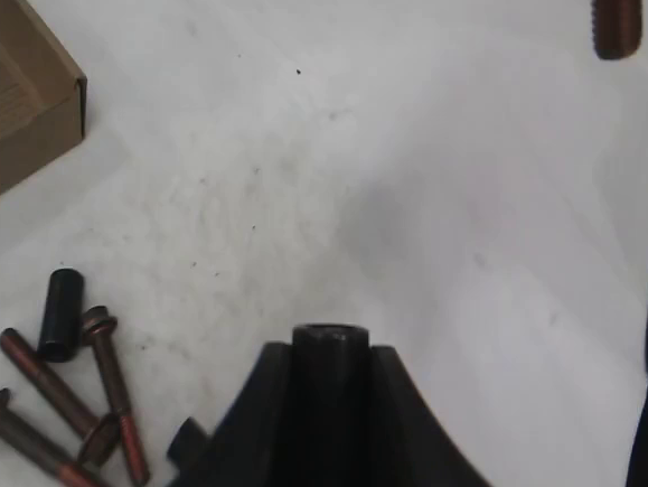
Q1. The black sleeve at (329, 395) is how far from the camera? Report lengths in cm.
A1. 10.8 cm

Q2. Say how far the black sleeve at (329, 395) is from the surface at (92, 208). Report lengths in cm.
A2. 21.5 cm

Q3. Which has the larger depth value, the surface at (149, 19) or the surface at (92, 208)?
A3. The surface at (149, 19)

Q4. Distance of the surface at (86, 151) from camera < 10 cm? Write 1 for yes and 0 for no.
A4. 0

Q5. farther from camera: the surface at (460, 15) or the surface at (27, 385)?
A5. The surface at (460, 15)

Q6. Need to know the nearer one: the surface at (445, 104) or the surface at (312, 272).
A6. The surface at (312, 272)

